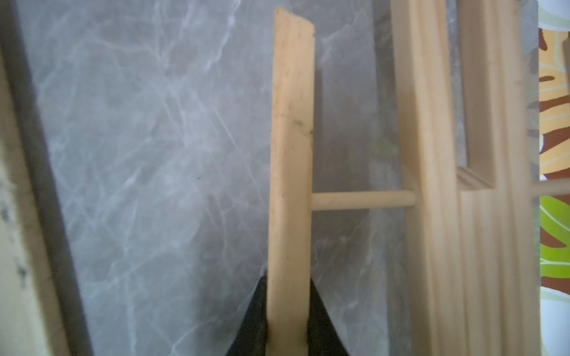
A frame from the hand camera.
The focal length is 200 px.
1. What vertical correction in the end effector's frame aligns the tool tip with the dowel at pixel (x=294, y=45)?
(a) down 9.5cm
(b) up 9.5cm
b
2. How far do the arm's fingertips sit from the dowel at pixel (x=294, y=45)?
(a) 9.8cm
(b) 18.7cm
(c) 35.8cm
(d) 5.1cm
a
